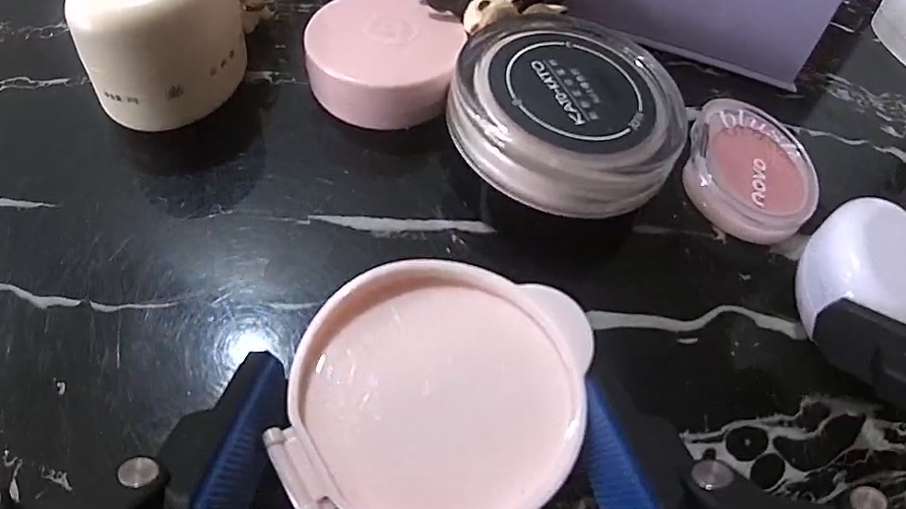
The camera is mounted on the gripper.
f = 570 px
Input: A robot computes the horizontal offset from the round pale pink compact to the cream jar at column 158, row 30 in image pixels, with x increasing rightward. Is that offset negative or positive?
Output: negative
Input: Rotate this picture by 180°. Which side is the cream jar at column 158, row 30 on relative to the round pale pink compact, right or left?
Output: right
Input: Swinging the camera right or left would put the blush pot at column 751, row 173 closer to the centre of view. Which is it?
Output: right
